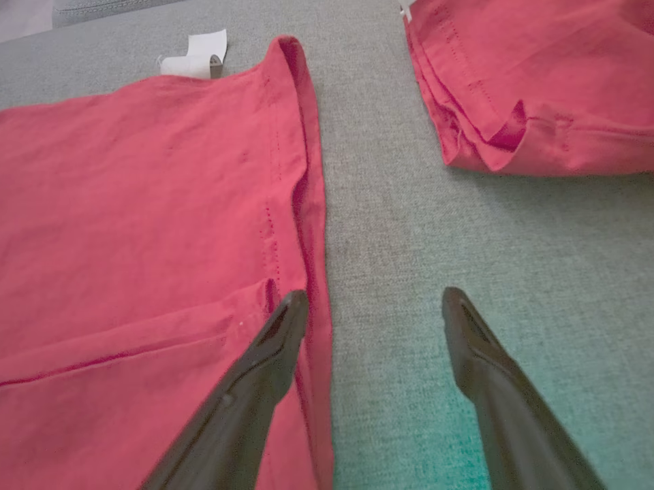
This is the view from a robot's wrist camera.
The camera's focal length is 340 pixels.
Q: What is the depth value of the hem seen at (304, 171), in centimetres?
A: 15.1
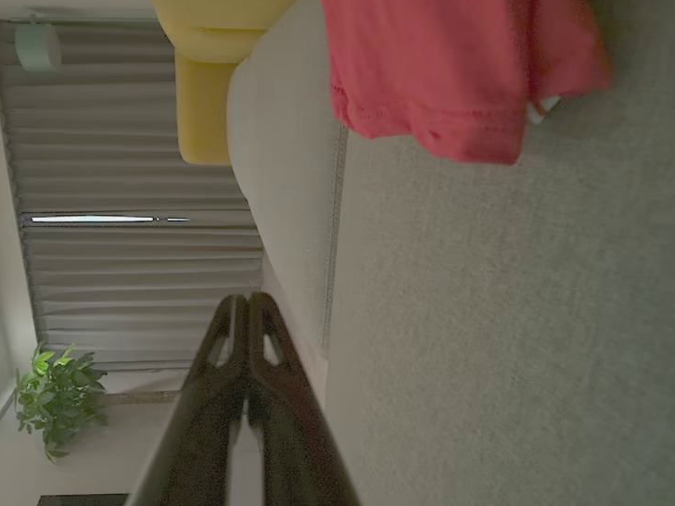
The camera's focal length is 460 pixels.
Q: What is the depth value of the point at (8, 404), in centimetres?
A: 338.3
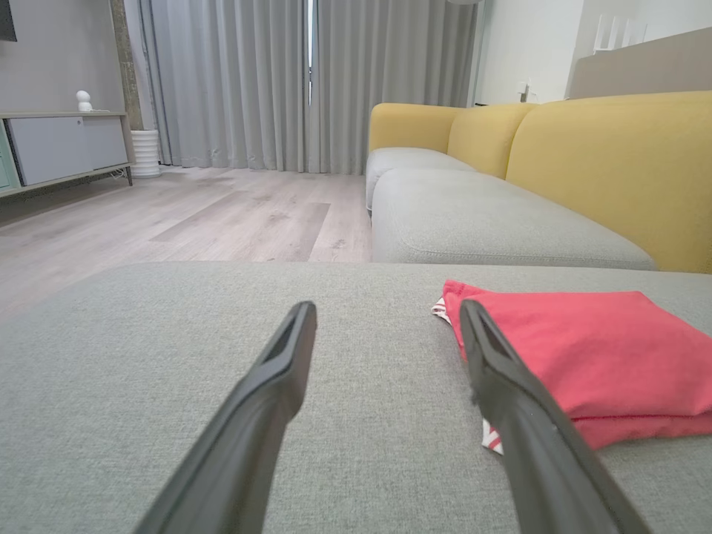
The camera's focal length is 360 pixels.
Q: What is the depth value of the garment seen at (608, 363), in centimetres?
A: 21.9
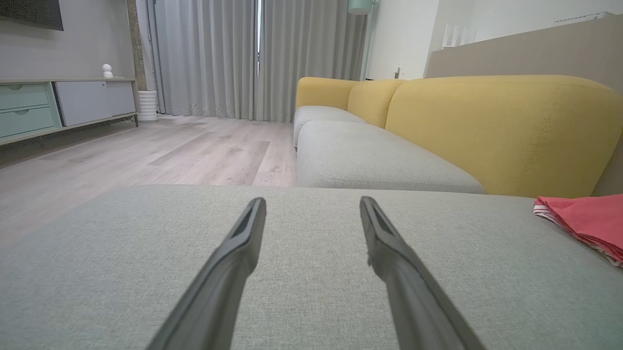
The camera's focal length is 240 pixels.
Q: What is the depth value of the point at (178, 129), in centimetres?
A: 263.8
